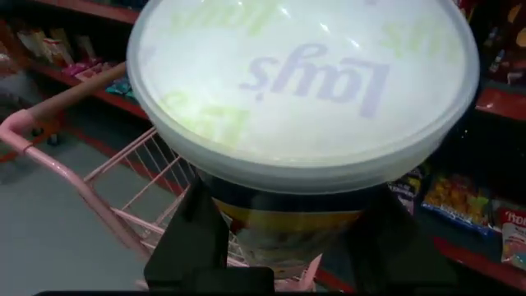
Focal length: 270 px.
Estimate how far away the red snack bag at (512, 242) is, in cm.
73.1
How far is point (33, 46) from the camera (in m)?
1.513
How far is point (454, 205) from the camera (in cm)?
73.9
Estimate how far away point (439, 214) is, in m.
0.730
